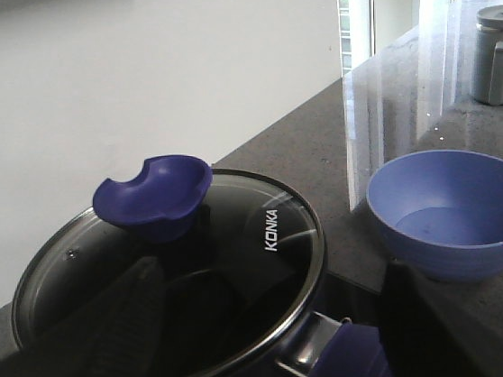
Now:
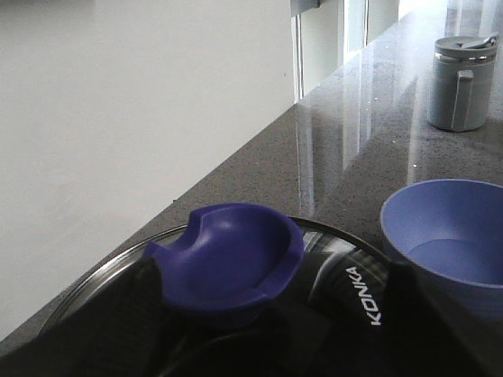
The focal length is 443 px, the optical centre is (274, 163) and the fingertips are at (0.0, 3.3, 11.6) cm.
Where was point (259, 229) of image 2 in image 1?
[185, 175]
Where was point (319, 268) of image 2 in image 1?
[254, 209]
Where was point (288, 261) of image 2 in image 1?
[193, 195]
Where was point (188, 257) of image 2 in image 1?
[134, 191]
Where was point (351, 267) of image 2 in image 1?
[272, 210]
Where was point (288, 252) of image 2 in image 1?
[195, 190]
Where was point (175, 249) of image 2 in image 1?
[125, 185]
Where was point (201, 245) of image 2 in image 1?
[144, 183]
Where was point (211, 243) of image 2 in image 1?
[150, 182]
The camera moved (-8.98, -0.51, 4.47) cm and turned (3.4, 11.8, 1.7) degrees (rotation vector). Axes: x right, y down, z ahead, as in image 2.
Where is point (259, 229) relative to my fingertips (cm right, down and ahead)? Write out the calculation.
Same point in image 1: (185, 175)
Lens distortion: small
Corrected for the turn = (185, 175) rotated by (-3.4, -11.8, -1.7) degrees = (85, 207)
Shift in x = 85 − 259 = -174 px
Pixels from centre = 85 − 274 = -189 px
Depth = (focal length × move right − pixels from centre × move ahead) ÷ shift = (443 × (-8.98) − (-189) × 4.47) ÷ (-174) = (-3978.14 − (-844.83)) ÷ (-174) = -3133.31 ÷ (-174) = 18.0 cm
Right of the camera = (x − centre x) × depth ÷ focal length = (259 − 274) × 18.0 ÷ 443 = -0.6 cm
Down from the camera = (y − centre y) × depth ÷ focal length = (229 − 163) × 18.0 ÷ 443 = 2.7 cm
From the fingertips = (right, down, depth) − fingertips = (-0.6, 2.7, 18.0) − (0.0, 3.3, 11.6) = (-0.6, -0.6, 6.4) cm
If I closed now, would that point be between the fingertips? no
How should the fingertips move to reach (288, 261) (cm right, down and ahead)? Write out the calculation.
Same point in image 1: (193, 195)
Lens distortion: small
Corrected for the turn = (193, 195) rotated by (-3.4, -11.8, -1.7) degrees = (94, 228)
Shift in x = 94 − 288 = -194 px
Pixels from centre = 94 − 274 = -180 px
Depth = (focal length × move right − pixels from centre × move ahead) ÷ shift = (443 × (-8.98) − (-180) × 4.47) ÷ (-194) = (-3978.14 − (-804.6)) ÷ (-194) = -3173.54 ÷ (-194) = 16.4 cm
Right of the camera = (x − centre x) × depth ÷ focal length = (288 − 274) × 16.4 ÷ 443 = 0.5 cm
Down from the camera = (y − centre y) × depth ÷ focal length = (261 − 163) × 16.4 ÷ 443 = 3.6 cm
From the fingertips = (right, down, depth) − fingertips = (0.5, 3.6, 16.4) − (0.0, 3.3, 11.6) = (0.5, 0.3, 4.8) cm
If I closed now, would that point be between the fingertips? no
